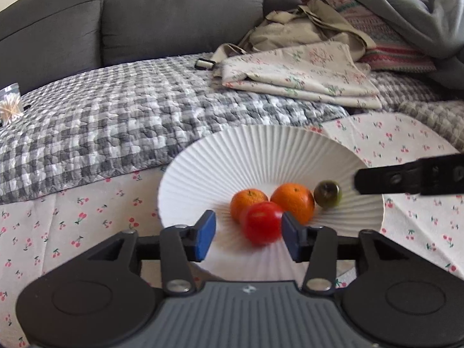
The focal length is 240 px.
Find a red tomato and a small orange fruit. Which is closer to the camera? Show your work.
Red tomato: pixel (261, 219), depth ≈ 18.4 cm
Small orange fruit: pixel (293, 198), depth ≈ 20.4 cm
Comparison: 18.4 < 20.4
Closer to the camera: red tomato
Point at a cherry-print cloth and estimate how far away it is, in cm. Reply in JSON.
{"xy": [80, 221], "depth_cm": 21.7}
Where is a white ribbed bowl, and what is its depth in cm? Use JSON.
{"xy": [263, 157], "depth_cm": 28.3}
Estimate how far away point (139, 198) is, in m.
0.250
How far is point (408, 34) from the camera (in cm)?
45.5
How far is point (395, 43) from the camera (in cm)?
49.3
